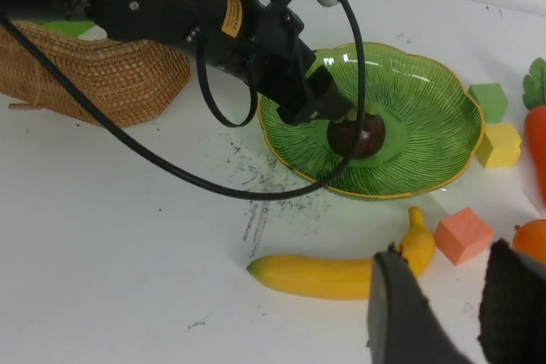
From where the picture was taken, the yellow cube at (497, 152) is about 570 mm away.
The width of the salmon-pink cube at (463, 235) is 48 mm.
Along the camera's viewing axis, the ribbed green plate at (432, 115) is 628 mm out.
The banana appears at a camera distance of 481 mm.
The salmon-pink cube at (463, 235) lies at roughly 497 mm from the camera.
